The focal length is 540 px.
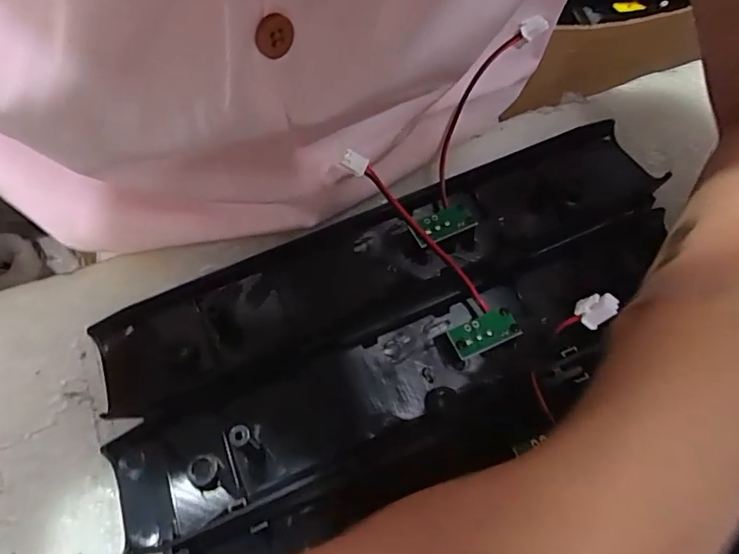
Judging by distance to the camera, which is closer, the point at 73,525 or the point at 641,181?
the point at 73,525

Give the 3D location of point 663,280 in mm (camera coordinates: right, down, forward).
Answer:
(90, 1, 164)

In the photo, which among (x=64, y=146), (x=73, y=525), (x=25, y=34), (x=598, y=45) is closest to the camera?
(x=25, y=34)

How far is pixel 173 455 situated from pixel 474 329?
140 mm

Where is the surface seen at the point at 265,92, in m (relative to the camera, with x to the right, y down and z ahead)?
(-0.030, -0.054, 0.157)

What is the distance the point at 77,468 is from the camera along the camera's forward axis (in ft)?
0.769

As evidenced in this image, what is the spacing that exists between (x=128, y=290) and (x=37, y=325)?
4.4cm

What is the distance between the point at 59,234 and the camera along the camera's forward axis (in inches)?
10.11

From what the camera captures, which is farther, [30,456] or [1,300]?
[1,300]

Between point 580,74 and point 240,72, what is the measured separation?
9.83 inches

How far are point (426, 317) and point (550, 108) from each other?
150 millimetres

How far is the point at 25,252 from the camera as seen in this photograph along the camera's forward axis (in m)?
0.950

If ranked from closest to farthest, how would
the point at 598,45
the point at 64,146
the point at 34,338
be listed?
the point at 64,146 → the point at 34,338 → the point at 598,45

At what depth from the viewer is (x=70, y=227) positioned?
256mm

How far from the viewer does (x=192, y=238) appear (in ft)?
0.890

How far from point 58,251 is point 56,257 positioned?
0.014m

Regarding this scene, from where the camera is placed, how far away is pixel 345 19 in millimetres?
151

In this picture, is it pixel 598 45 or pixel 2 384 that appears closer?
pixel 2 384

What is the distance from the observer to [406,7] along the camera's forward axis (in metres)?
0.151

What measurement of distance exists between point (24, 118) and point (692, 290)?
19.0 centimetres

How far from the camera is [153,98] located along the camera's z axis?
0.154 metres

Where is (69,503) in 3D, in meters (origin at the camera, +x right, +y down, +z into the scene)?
(-0.127, 0.096, 0.229)

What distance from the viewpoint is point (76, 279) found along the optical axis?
265 mm
